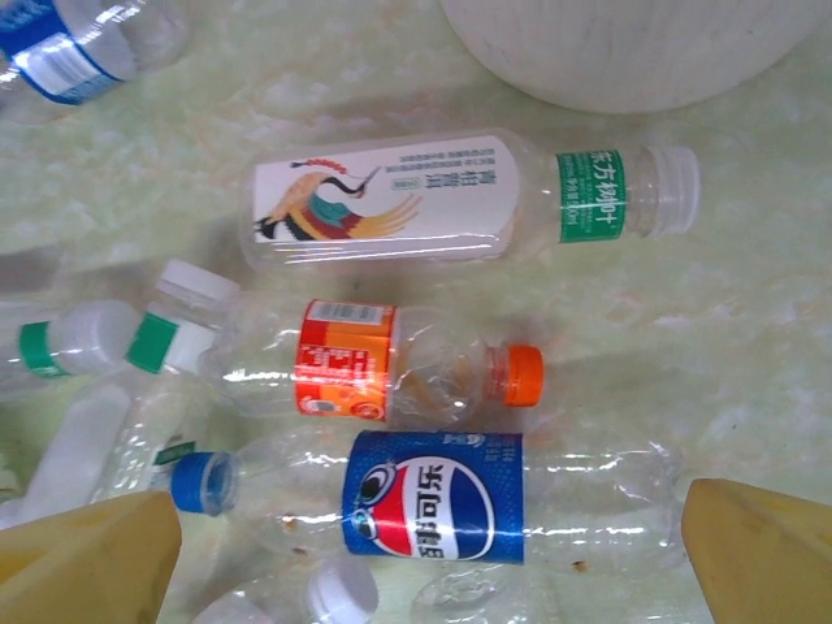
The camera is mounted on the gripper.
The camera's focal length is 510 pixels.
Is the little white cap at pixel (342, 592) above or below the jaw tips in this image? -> Below.
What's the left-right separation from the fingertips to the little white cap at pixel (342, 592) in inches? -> Left by 1.4 in.
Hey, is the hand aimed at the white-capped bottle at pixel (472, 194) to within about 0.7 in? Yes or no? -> No.
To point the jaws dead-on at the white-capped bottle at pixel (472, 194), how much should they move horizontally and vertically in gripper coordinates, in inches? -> Right by 0.8 in, then up by 1.1 in.
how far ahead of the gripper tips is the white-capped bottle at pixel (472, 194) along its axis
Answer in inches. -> Around 5.7 in.
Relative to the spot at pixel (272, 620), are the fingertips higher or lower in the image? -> Higher.
